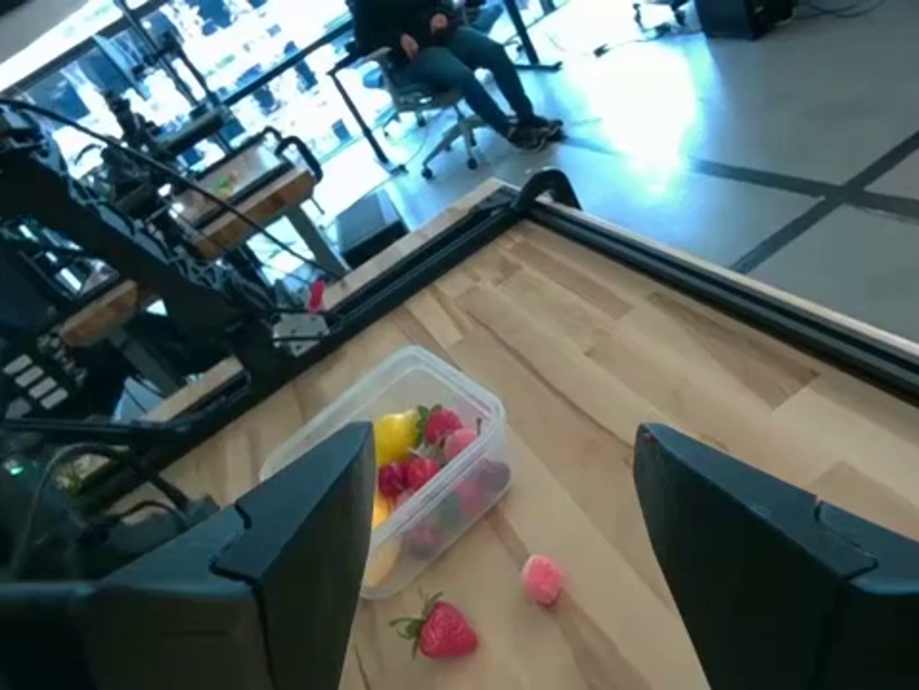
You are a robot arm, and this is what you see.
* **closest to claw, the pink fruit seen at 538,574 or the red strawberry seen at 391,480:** The pink fruit
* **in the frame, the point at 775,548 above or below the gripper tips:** Below
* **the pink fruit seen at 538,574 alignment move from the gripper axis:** Right: 1.3 inches, down: 7.8 inches
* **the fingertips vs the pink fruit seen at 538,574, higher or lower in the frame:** Higher
